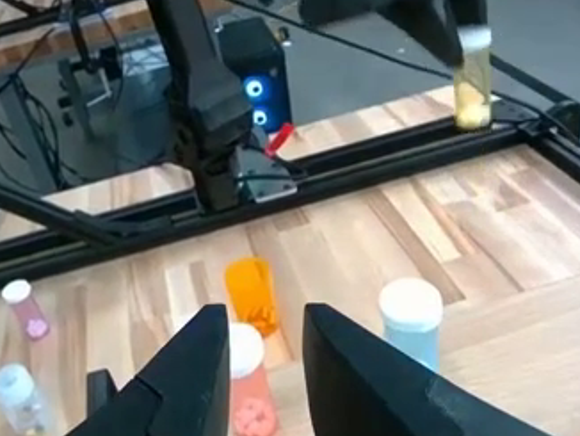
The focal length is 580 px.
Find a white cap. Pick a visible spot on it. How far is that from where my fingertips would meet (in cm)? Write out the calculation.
Where the fingertips would meet: at (278, 334), depth ≈ 10.9 cm
White cap: at (410, 294), depth ≈ 25.4 cm
Forward = object depth - fingertip depth = 25.4 - 10.9 = 14.5 cm
Right of the fingertips ≈ 7.2 cm
Down from the fingertips ≈ 0.7 cm
Distance = √(forward² + right² + down²) = √(14.5² + 7.2² + 0.7²) = 16.2 cm
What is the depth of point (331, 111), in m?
2.608
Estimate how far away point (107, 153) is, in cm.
231.7
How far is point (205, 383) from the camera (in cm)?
7.3
